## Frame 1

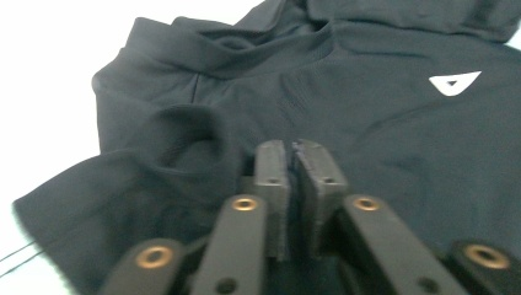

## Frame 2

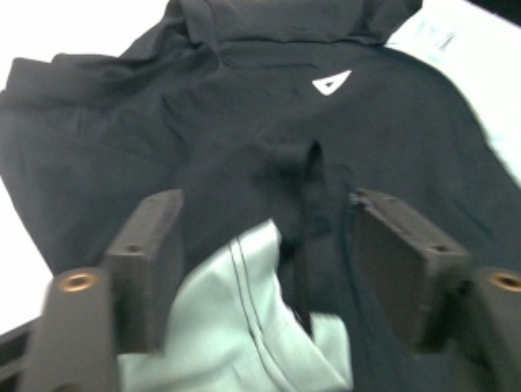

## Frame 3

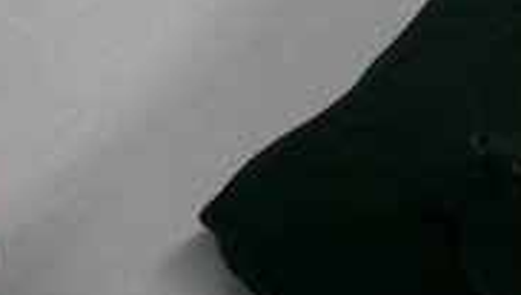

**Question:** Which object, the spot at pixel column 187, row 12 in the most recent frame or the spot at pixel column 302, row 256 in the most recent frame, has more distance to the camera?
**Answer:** the spot at pixel column 187, row 12 in the most recent frame

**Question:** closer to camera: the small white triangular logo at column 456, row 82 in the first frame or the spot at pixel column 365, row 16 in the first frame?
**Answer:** the small white triangular logo at column 456, row 82 in the first frame

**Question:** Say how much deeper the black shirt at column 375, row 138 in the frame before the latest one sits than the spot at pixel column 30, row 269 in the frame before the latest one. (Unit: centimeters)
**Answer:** 5.7 centimetres

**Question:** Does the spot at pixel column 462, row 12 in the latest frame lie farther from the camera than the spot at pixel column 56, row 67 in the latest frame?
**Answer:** no

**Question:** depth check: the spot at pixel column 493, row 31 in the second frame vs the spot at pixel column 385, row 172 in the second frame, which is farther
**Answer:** the spot at pixel column 493, row 31 in the second frame

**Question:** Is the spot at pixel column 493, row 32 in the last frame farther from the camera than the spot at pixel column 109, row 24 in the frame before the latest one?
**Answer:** no

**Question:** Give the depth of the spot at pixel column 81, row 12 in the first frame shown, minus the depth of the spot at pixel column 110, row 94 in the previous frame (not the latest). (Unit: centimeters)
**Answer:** -3.5 centimetres

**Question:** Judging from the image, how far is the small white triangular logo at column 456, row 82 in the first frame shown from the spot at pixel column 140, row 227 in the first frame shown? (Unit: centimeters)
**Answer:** 18.9 centimetres

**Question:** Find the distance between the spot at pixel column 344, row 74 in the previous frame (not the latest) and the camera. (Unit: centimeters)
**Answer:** 23.8 centimetres

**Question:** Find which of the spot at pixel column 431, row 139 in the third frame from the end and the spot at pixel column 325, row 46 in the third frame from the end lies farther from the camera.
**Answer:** the spot at pixel column 325, row 46 in the third frame from the end

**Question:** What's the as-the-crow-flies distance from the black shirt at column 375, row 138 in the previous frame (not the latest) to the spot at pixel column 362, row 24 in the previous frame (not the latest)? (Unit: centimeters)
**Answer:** 15.2 centimetres

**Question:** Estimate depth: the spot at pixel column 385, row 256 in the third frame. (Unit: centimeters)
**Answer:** 10.2 centimetres

